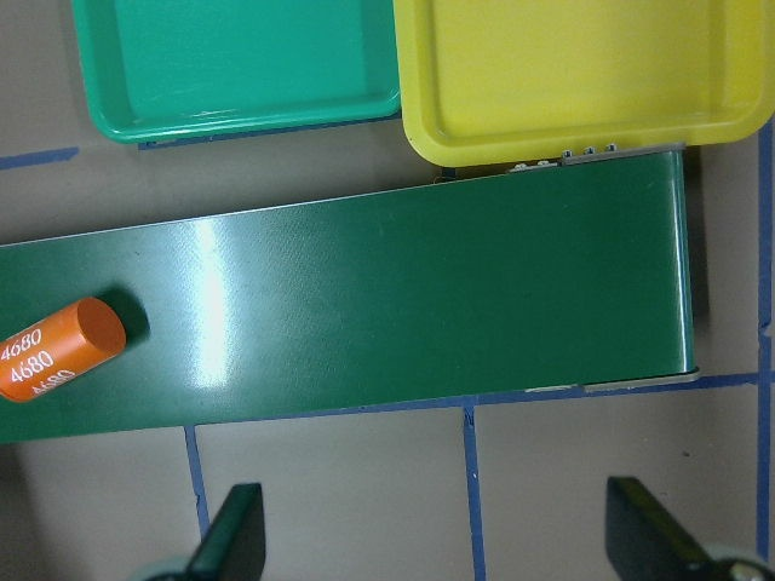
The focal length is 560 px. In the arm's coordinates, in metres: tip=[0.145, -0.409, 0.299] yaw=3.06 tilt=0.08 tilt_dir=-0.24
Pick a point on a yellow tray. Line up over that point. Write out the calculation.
Yellow tray: pixel (510, 79)
Spot straight below the gripper: (435, 338)
Gap right in the image ≈ 0.059 m
Gap up in the image ≈ 0.189 m
Image right, in the arm's axes = (cos(yaw), sin(yaw)) = (cos(3.06), sin(3.06)) = (-0.997, 0.082)
Image up, in the arm's axes = (-sin(yaw), cos(yaw)) = (-0.082, -0.997)
Move = gap right × image right + gap up × image up = 0.059 × (-0.997, 0.082) + 0.189 × (-0.082, -0.997) = (-0.074, -0.184) m
Goal = tip + move = (0.145, -0.409) + (-0.074, -0.184) = (0.071, -0.593) m
Distance to move = √((-0.074)² + (-0.184)²) = 0.198 m
Lined up before moving (within 0.02 m)? 0.198 ≥ 0.02, so no
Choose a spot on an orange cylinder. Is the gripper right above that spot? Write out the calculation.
Orange cylinder: pixel (81, 335)
Spot straight below the gripper: (435, 338)
Gap right in the image ≈ -0.245 m
Gap up in the image ≈ 0.007 m
Image right, in the arm's axes = (cos(yaw), sin(yaw)) = (cos(3.06), sin(3.06)) = (-0.997, 0.082)
Image up, in the arm's axes = (-sin(yaw), cos(yaw)) = (-0.082, -0.997)
Move = gap right × image right + gap up × image up = -0.245 × (-0.997, 0.082) + 0.007 × (-0.082, -0.997) = (0.244, -0.027) m
Goal = tip + move = (0.145, -0.409) + (0.244, -0.027) = (0.389, -0.436) m
Distance to move = √(0.244² + (-0.027)²) = 0.245 m
Lined up (within 0.02 m)? 0.245 ≥ 0.02, so no
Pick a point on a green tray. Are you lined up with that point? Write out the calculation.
Green tray: pixel (173, 67)
Spot straight below the gripper: (435, 338)
Gap right in the image ≈ -0.206 m
Gap up in the image ≈ 0.209 m
Image right, in the arm's axes = (cos(yaw), sin(yaw)) = (cos(3.06), sin(3.06)) = (-0.997, 0.082)
Image up, in the arm's axes = (-sin(yaw), cos(yaw)) = (-0.082, -0.997)
Move = gap right × image right + gap up × image up = -0.206 × (-0.997, 0.082) + 0.209 × (-0.082, -0.997) = (0.188, -0.225) m
Goal = tip + move = (0.145, -0.409) + (0.188, -0.225) = (0.333, -0.634) m
Distance to move = √(0.188² + (-0.225)²) = 0.293 m
Lined up (within 0.02 m)? 0.293 ≥ 0.02, so no
